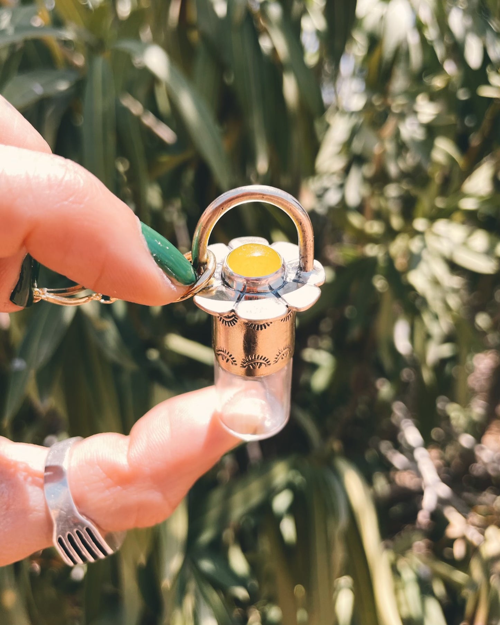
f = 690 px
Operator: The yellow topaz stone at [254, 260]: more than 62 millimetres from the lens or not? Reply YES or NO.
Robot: YES
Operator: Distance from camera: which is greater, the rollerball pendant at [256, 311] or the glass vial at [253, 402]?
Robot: The glass vial
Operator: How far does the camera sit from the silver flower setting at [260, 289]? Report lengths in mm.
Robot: About 119 millimetres
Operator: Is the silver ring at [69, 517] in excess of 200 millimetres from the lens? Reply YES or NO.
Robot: NO
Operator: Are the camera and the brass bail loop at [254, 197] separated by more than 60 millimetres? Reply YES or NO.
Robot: YES
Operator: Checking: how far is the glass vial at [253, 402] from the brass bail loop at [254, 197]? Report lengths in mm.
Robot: About 49 millimetres
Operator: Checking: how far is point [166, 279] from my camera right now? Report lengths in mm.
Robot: About 112 millimetres
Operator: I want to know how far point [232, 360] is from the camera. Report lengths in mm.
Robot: About 124 millimetres
